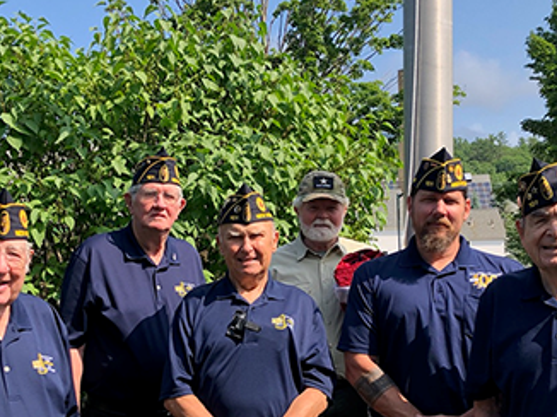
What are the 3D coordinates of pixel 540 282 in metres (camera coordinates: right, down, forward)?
(0.97, 0.28, 2.86)

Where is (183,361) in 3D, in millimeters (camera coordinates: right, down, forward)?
(-411, 664, 3372)

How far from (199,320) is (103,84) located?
77.5 inches

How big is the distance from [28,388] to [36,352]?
15cm

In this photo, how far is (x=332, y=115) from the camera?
5.67 meters

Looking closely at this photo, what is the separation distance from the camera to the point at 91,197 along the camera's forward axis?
14.7 feet

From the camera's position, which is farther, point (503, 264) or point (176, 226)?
point (176, 226)

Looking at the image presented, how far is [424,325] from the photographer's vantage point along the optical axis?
130 inches

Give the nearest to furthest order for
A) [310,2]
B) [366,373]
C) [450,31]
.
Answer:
[366,373]
[450,31]
[310,2]

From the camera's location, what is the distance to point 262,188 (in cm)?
484

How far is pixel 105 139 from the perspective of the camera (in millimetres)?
4716

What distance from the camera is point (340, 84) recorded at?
319 inches

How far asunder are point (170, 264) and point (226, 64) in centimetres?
165

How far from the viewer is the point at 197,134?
4888 mm

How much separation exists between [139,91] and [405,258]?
2.06 meters

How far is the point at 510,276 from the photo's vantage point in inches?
114

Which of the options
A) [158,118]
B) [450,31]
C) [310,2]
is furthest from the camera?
[310,2]

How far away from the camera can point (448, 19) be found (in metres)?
4.12

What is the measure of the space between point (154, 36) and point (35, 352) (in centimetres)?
250

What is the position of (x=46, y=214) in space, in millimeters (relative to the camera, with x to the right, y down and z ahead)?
(-1283, 36, 4385)

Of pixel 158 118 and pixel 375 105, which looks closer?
pixel 158 118

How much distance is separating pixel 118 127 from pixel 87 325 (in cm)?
142

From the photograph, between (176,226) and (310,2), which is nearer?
(176,226)
